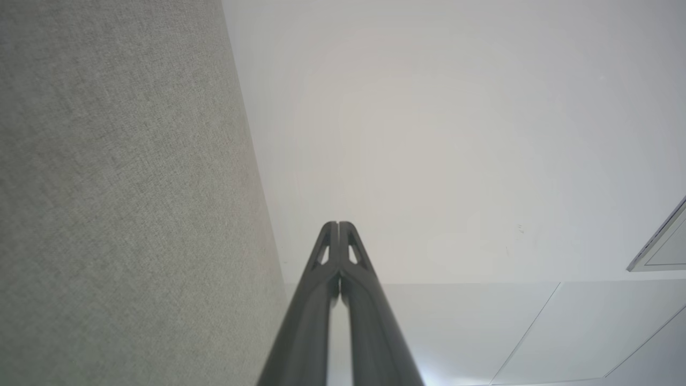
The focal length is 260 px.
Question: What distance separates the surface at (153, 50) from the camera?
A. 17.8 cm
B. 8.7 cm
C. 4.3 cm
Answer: A.

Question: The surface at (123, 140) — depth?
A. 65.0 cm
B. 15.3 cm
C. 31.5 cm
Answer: B.

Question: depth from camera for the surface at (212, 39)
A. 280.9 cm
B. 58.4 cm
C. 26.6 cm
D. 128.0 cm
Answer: C.

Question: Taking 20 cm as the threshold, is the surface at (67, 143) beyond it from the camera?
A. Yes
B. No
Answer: B.

